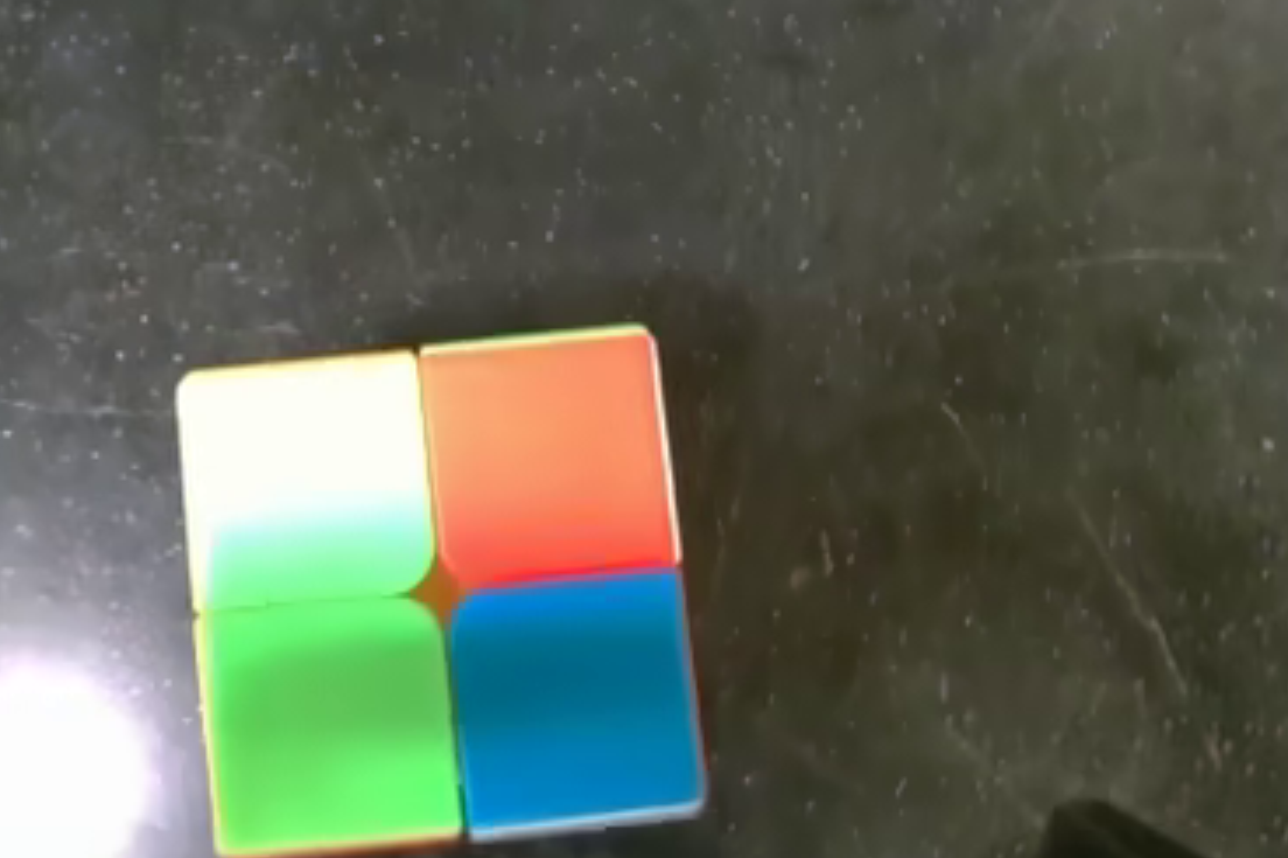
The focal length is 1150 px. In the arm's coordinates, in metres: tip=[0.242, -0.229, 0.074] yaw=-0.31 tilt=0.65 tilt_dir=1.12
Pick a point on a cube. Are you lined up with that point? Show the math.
Cube: pixel (439, 597)
Going straight down, the gripper lands at: (492, 749)
Gap right in the image ≈ -0.006 m
Gap up in the image ≈ 0.016 m
Image right, in the arm's axes = (cos(yaw), sin(yaw)) = (cos(-0.31), sin(-0.31)) = (0.952, -0.305)
Image up, in the arm's axes = (-sin(yaw), cos(yaw)) = (0.305, 0.952)
Move = gap right × image right + gap up × image up = -0.006 × (0.952, -0.305) + 0.016 × (0.305, 0.952) = (-0.001, 0.017) m
New position = tip + move = (0.242, -0.229) + (-0.001, 0.017) = (0.241, -0.212) m
Length of the move = √((-0.001)² + 0.017²) = 0.017 m
Lined up (within 0.02 m)? 0.017 < 0.02, so yes
